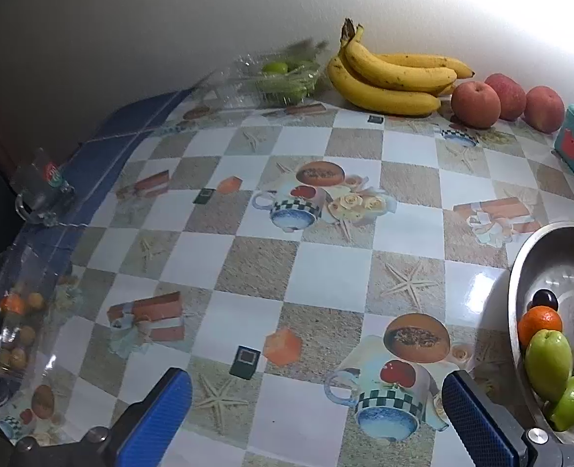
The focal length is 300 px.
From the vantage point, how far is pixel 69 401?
219 millimetres

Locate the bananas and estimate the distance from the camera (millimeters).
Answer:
(388, 76), 363 millimeters

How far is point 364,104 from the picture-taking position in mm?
397

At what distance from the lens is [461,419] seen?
74 mm

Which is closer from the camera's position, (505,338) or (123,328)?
(505,338)

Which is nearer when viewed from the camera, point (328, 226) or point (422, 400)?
point (422, 400)

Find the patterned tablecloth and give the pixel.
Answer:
(309,261)

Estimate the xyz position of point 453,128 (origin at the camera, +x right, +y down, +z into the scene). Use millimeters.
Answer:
(226, -157, 360)

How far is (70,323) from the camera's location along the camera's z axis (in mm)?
279

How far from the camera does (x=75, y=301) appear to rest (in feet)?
0.972

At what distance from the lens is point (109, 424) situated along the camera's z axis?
7.91 inches

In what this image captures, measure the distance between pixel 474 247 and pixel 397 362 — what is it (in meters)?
0.137

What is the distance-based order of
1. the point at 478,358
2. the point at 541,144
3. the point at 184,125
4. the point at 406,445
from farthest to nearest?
1. the point at 184,125
2. the point at 541,144
3. the point at 478,358
4. the point at 406,445

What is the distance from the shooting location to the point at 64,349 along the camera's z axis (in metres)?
0.258

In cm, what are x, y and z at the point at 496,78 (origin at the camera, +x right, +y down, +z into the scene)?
(31.5, -26.4, 34.9)

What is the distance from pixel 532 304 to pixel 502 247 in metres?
0.067

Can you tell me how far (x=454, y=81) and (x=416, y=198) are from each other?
0.746 ft

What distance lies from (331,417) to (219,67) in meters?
0.634

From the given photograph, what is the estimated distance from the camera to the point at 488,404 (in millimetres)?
66
